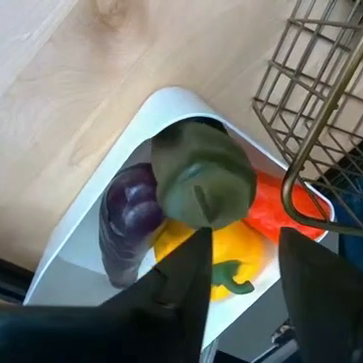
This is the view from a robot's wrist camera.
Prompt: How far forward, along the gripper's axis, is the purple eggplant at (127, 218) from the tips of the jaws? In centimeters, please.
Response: about 7.4 cm

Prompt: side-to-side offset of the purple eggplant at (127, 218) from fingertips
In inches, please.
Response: 2.2 in left

